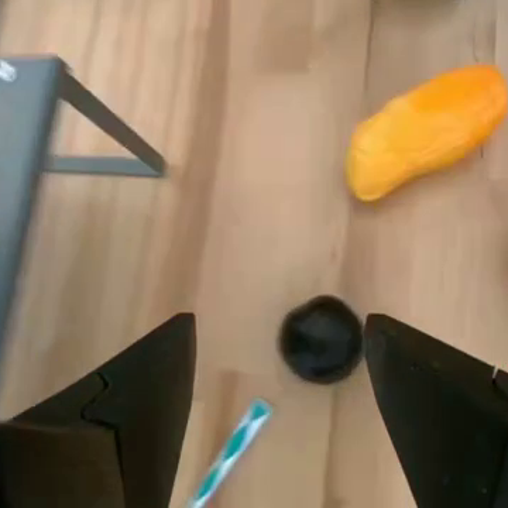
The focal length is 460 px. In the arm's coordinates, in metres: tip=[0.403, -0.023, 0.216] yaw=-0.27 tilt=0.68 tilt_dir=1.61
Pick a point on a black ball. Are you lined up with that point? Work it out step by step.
Black ball: at (321, 340)
Going straight down, the gripper lands at: (333, 376)
Gap right in the picture: about -0.006 m
Gap up in the picture: about 0.021 m
Picture right, in the arm's axes = (cos(yaw), sin(yaw)) = (cos(-0.27), sin(-0.27)) = (0.964, -0.267)
Picture up, in the arm's axes = (-sin(yaw), cos(yaw)) = (0.267, 0.964)
Move = gap right * picture right + gap up * picture up = -0.006 * (0.964, -0.267) + 0.021 * (0.267, 0.964) = (0.000, 0.022) m
Target = tip + move = (0.403, -0.023) + (0.000, 0.022) = (0.403, -0.001) m
Length of the move = sqrt(0.000^2 + 0.022^2) = 0.022 m
Lined up (within 0.02 m)? 0.022 >= 0.02, so no
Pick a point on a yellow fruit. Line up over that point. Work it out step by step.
Yellow fruit: at (433, 122)
Going straight down, the gripper lands at: (333, 376)
Gap right in the picture: about 0.073 m
Gap up in the picture: about 0.155 m
Picture right, in the arm's axes = (cos(yaw), sin(yaw)) = (cos(-0.27), sin(-0.27)) = (0.964, -0.267)
Picture up, in the arm's axes = (-sin(yaw), cos(yaw)) = (0.267, 0.964)
Move = gap right * picture right + gap up * picture up = 0.073 * (0.964, -0.267) + 0.155 * (0.267, 0.964) = (0.112, 0.130) m
Target = tip + move = (0.403, -0.023) + (0.112, 0.130) = (0.515, 0.107) m
Length of the move = sqrt(0.112^2 + 0.130^2) = 0.172 m
Already lined up (within 0.02 m)? 0.172 >= 0.02, so no
